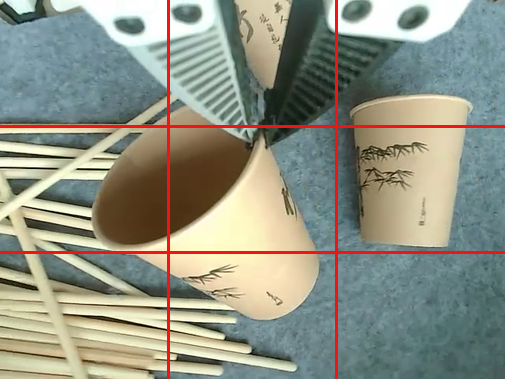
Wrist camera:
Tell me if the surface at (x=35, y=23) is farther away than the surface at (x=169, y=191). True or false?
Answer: True
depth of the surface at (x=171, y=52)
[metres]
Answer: ~0.086 m
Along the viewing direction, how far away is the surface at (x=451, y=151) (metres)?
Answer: ~0.208 m
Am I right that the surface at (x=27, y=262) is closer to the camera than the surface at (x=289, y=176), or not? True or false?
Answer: True
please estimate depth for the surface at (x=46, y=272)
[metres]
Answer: ~0.205 m
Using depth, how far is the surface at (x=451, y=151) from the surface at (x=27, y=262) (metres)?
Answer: ~0.252 m
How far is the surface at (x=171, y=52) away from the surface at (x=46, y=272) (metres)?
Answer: ~0.175 m
